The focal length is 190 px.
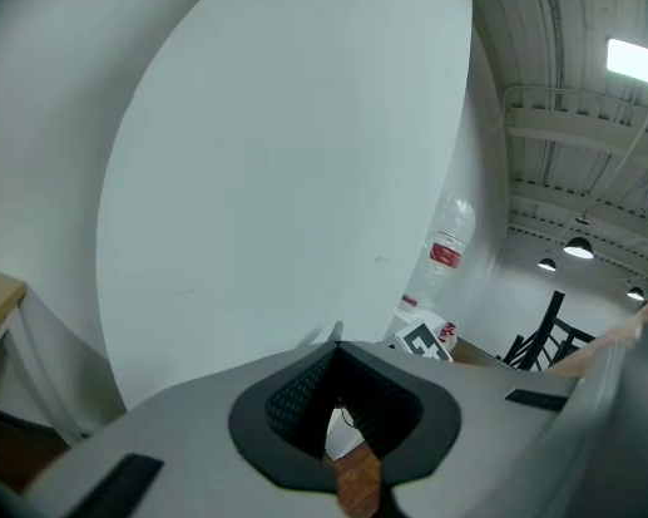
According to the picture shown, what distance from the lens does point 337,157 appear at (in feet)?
0.704

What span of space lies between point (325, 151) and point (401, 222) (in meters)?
0.209

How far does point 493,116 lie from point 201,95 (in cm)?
232.7

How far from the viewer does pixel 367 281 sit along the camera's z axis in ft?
1.107

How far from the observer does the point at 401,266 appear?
0.393 m

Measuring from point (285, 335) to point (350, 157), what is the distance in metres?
0.265

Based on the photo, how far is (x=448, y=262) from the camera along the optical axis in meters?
0.586

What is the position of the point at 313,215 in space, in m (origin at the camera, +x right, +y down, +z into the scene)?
(-0.013, -0.054, 0.227)

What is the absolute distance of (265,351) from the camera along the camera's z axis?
0.259 meters

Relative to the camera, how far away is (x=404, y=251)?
1.239 ft

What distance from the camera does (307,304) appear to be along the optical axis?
0.895 ft

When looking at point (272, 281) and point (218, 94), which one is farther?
point (272, 281)

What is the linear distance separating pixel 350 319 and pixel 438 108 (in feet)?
1.565

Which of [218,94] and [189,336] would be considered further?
[189,336]

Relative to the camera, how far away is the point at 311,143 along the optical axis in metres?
0.190

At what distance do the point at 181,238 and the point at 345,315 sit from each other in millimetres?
273

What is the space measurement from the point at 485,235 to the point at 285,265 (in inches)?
114.80

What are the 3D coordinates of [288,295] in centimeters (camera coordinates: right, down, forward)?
(-4.7, 4.8, 24.9)

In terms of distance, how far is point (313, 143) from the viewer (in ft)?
0.628

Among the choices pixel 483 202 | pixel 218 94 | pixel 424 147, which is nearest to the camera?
pixel 218 94

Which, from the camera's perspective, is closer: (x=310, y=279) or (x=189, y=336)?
(x=189, y=336)

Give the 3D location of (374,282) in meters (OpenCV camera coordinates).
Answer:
(0.095, 0.046, 0.350)

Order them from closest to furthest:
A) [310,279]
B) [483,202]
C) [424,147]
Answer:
[310,279], [424,147], [483,202]
